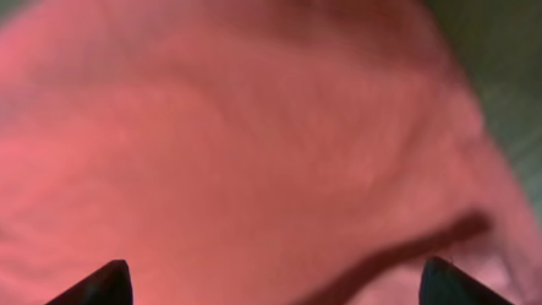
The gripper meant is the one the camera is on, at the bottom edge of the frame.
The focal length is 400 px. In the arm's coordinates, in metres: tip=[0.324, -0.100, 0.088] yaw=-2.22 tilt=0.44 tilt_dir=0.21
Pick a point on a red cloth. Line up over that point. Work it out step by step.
Red cloth: pixel (228, 110)
Going straight down, the gripper lands at: (344, 191)
Gap right in the image ~ -0.059 m
Gap up in the image ~ 0.037 m
Image right, in the arm's axes = (cos(yaw), sin(yaw)) = (cos(-2.22), sin(-2.22)) = (-0.605, -0.797)
Image up, in the arm's axes = (-sin(yaw), cos(yaw)) = (0.797, -0.605)
Move = gap right * image right + gap up * image up = -0.059 * (-0.605, -0.797) + 0.037 * (0.797, -0.605) = (0.065, 0.025) m
Goal = tip + move = (0.324, -0.100) + (0.065, 0.025) = (0.389, -0.075) m
Length of the move = sqrt(0.065**2 + 0.025**2) = 0.070 m
Already lined up (within 0.02 m)? 0.070 >= 0.02, so no
